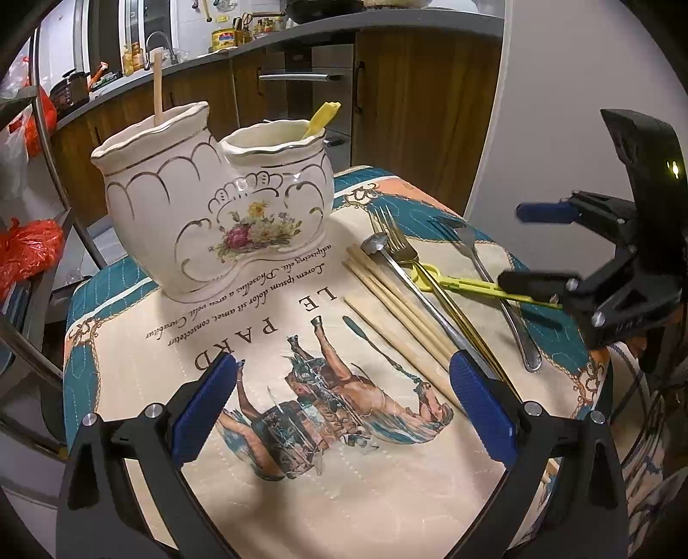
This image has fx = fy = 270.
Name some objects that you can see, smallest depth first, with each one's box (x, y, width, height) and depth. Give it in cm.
white ceramic utensil holder: [91, 102, 242, 201]; 13.0 cm
yellow-green plastic utensil: [301, 102, 40, 37]; 14.4 cm
wooden chopstick: [344, 295, 122, 121]; 14.5 cm
silver fork: [433, 216, 109, 156]; 15.1 cm
wooden chopstick: [343, 261, 108, 111]; 16.8 cm
yellow-green plastic utensil: [406, 263, 156, 46]; 18.1 cm
silver spoon: [361, 233, 140, 147]; 22.2 cm
gold fork: [371, 206, 149, 194]; 22.3 cm
wooden chopstick: [347, 245, 110, 111]; 22.4 cm
wooden cabinet: [352, 29, 149, 183]; 43.1 cm
wooden cabinet: [232, 49, 36, 78]; 104.6 cm

